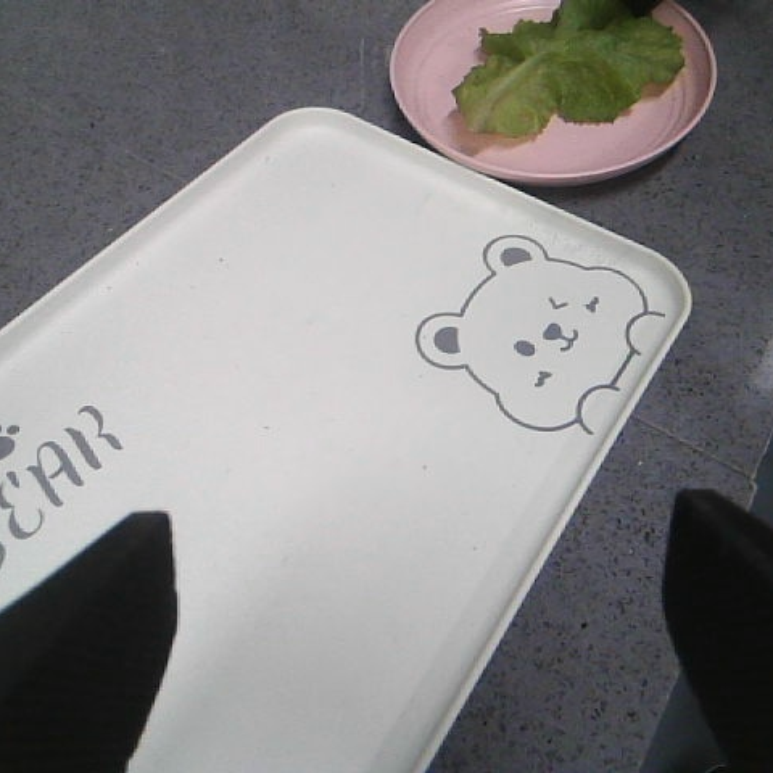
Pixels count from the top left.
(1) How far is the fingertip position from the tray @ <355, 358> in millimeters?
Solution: roughly 271mm
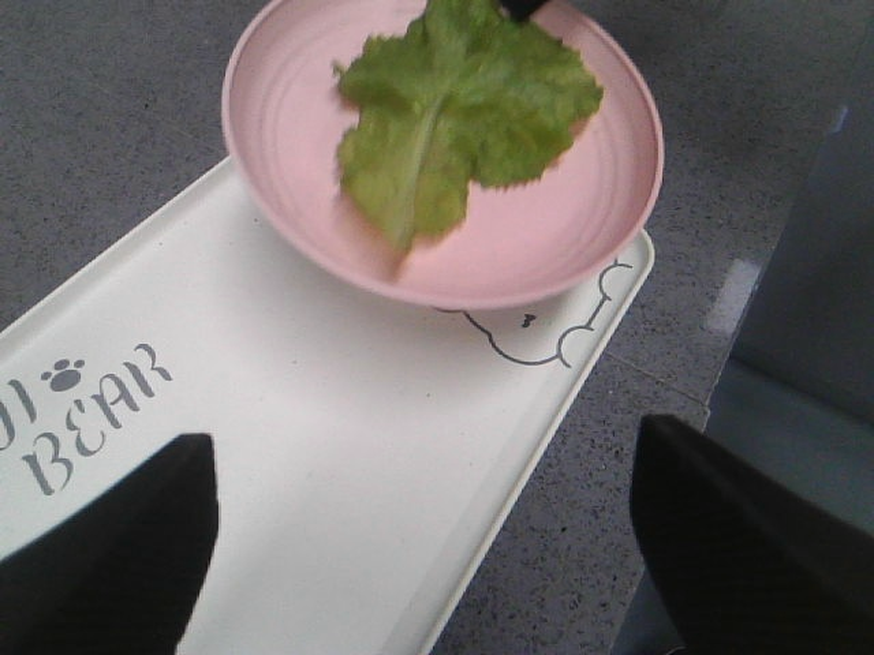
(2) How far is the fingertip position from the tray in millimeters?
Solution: roughly 223mm
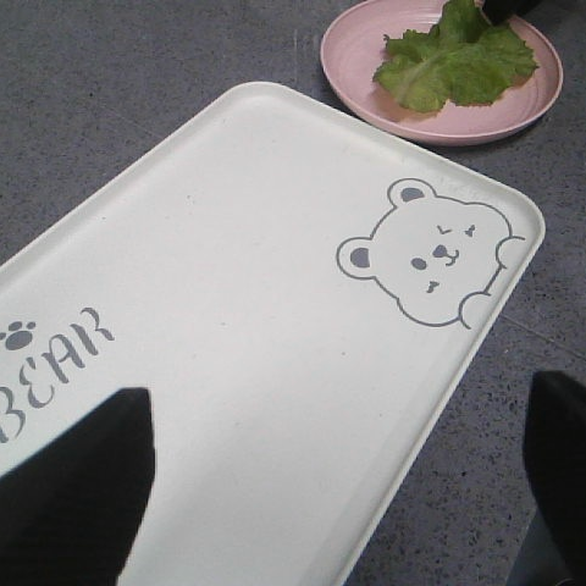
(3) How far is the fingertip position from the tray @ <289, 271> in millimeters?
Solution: roughly 270mm
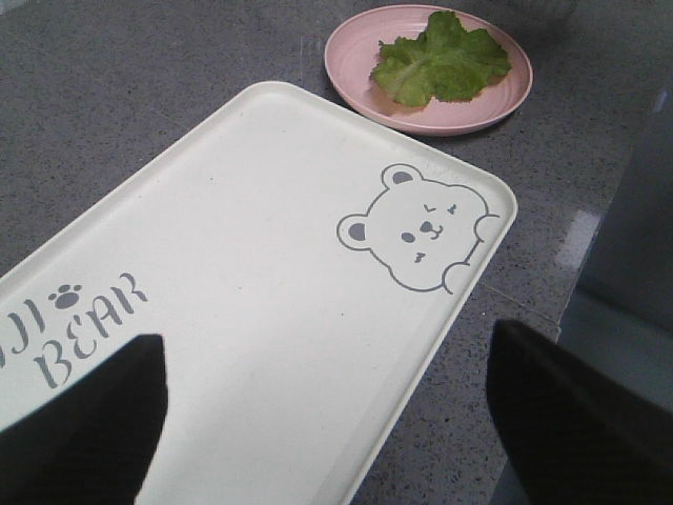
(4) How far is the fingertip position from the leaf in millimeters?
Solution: roughly 445mm
